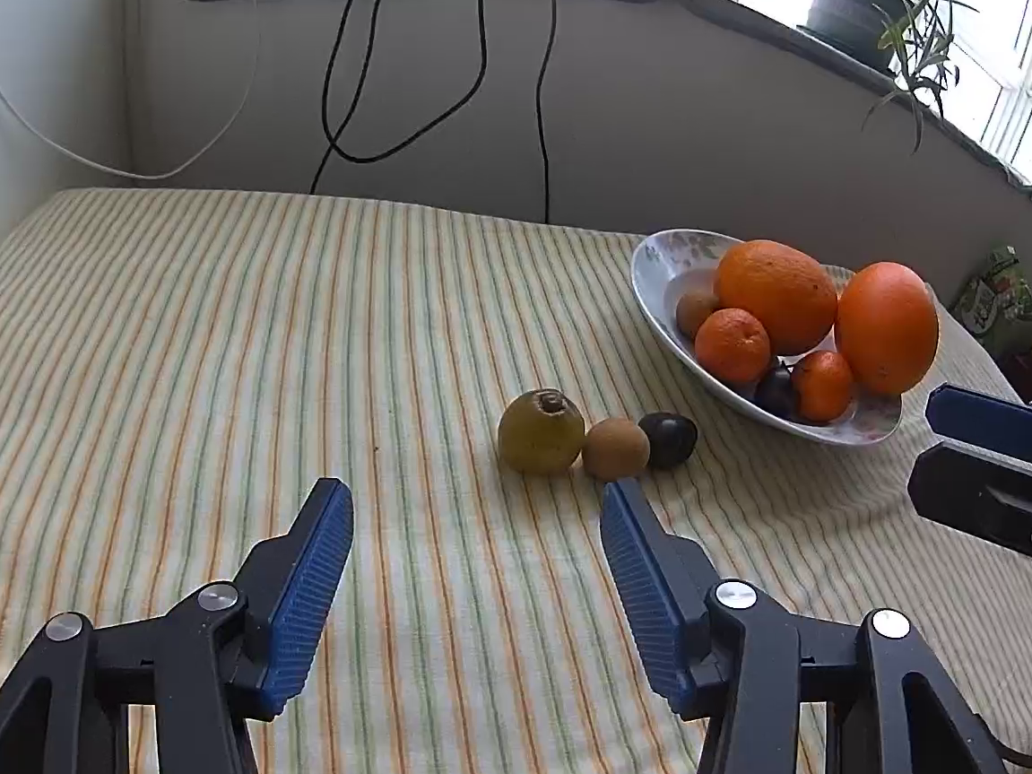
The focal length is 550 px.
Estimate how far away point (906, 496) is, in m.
0.221
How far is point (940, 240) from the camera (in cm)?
59.3
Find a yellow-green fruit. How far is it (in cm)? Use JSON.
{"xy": [540, 429], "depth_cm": 19.4}
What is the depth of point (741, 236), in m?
0.563
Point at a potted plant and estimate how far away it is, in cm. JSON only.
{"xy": [869, 7], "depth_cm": 41.8}
